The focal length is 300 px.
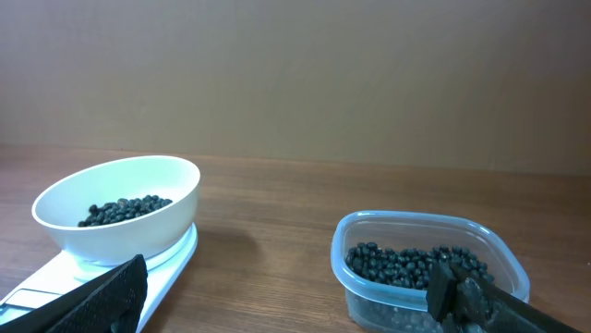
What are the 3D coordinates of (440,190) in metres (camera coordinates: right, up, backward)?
(0.259, -0.042, -0.519)

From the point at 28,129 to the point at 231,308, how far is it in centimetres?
77.7

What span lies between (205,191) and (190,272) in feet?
0.634

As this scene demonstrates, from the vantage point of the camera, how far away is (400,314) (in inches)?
9.71

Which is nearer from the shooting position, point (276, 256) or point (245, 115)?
point (276, 256)

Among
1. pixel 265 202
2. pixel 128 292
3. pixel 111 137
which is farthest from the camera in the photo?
pixel 111 137

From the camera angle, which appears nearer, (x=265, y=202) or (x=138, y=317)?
(x=138, y=317)

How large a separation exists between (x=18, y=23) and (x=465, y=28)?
87.7 cm

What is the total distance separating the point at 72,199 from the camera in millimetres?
356

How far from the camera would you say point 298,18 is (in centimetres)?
53.0

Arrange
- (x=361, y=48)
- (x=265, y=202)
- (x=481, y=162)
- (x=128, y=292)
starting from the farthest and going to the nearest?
(x=481, y=162)
(x=361, y=48)
(x=265, y=202)
(x=128, y=292)

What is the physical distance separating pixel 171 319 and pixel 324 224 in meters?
0.229

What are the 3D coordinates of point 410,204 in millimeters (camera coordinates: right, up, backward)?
(189, -62, -479)

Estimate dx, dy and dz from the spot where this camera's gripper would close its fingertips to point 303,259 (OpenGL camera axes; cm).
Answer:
(1.4, -8.1, -27.6)

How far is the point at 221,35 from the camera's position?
0.566 meters

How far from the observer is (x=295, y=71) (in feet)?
1.870

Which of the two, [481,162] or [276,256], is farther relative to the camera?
[481,162]

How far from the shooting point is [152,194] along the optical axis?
0.415 meters

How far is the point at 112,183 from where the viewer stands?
39.7 cm

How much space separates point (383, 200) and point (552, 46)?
368 millimetres

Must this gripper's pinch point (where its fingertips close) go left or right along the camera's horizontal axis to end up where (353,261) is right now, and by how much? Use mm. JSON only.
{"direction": "right", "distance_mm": 64}

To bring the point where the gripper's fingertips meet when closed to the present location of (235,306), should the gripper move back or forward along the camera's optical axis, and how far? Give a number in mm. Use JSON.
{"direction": "forward", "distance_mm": 215}

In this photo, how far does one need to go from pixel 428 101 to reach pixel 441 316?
53.1 centimetres

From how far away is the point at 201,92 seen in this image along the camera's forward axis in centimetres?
62.1

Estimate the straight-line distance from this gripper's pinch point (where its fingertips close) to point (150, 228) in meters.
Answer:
0.241

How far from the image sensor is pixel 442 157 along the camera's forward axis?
1.937 feet

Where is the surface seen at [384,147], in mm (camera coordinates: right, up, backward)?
(185, 37, -602)
